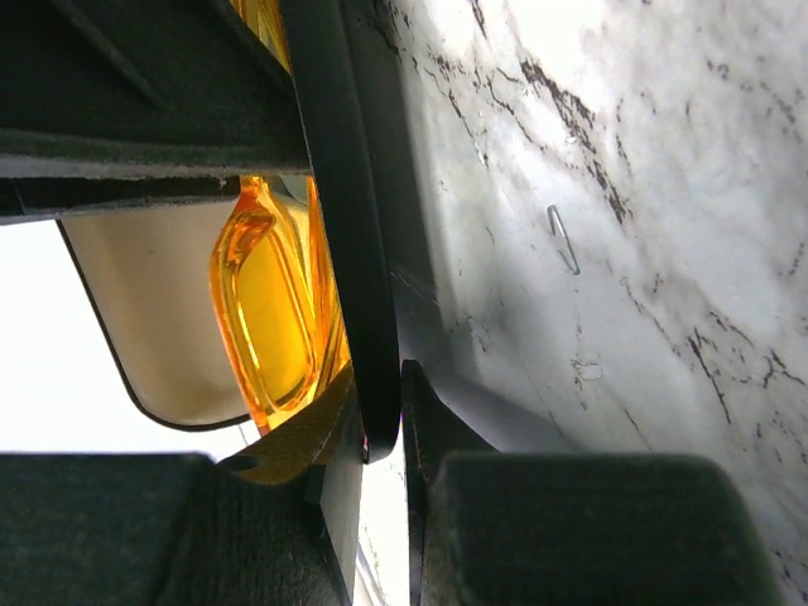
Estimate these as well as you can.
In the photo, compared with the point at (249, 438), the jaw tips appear higher.
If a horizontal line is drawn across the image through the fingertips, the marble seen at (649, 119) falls above it.
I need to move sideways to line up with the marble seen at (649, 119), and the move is 39 mm right.
